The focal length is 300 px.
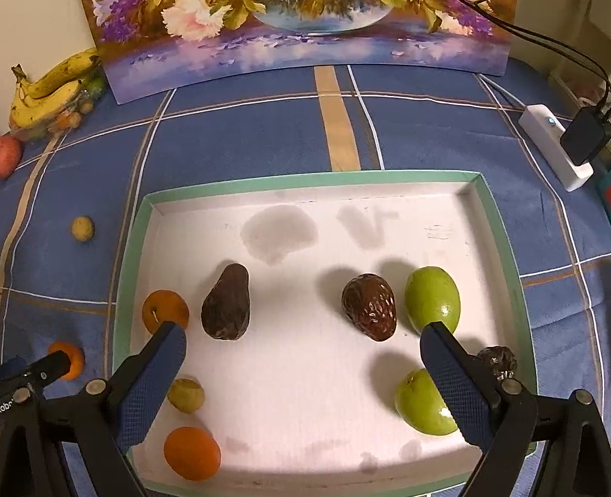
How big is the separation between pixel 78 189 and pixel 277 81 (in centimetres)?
27.4

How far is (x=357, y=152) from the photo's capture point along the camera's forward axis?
0.255m

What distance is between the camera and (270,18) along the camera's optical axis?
0.273 m

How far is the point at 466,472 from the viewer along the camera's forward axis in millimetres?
144

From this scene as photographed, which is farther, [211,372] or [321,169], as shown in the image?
[321,169]

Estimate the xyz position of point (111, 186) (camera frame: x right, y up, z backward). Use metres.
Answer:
(-0.209, 0.065, -0.266)

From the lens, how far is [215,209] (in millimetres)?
242

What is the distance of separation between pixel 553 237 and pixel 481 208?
96 millimetres

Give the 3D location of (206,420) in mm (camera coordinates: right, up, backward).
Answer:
(-69, -121, -175)

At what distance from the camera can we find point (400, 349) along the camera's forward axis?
0.190 m

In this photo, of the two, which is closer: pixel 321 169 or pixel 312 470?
pixel 312 470

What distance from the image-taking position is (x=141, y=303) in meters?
0.207

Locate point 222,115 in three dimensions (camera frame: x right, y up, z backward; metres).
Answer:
(-0.091, 0.147, -0.295)

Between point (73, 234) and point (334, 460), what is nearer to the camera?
point (334, 460)

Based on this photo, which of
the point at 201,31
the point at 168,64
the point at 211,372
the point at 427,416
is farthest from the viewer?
the point at 168,64

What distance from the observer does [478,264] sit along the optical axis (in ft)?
0.695

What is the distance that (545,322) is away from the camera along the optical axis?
0.611 ft

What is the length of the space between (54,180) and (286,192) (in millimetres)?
325

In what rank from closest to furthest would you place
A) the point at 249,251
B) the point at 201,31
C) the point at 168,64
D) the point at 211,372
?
the point at 211,372 < the point at 249,251 < the point at 201,31 < the point at 168,64

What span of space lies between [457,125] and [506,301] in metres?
0.196

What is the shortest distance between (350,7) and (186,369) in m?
0.407

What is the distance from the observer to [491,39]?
277mm

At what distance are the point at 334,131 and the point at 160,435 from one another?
0.988 feet
